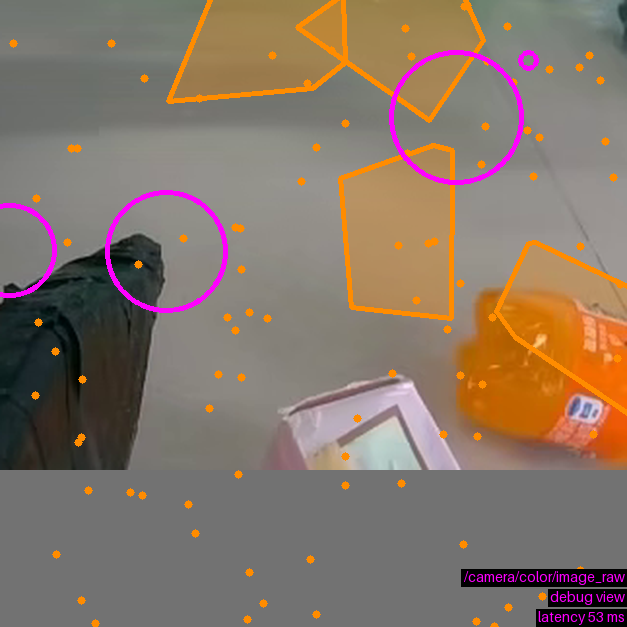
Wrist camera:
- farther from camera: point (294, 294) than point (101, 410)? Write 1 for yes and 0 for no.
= 1
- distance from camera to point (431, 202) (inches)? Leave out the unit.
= 17
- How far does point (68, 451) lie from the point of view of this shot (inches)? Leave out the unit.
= 3
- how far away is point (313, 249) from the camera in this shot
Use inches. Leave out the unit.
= 15
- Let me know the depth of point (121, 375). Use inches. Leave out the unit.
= 3
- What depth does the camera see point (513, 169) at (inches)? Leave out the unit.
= 18
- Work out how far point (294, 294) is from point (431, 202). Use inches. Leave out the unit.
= 4
